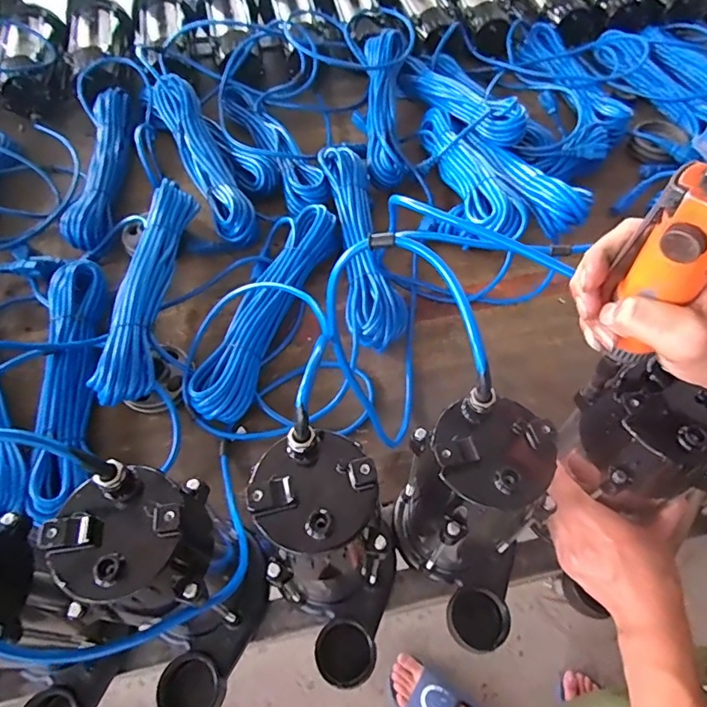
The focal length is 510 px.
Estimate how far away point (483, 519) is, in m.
0.36
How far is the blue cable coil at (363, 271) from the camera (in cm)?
72.7
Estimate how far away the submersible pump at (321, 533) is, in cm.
40.1
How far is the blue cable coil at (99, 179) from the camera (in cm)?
82.0
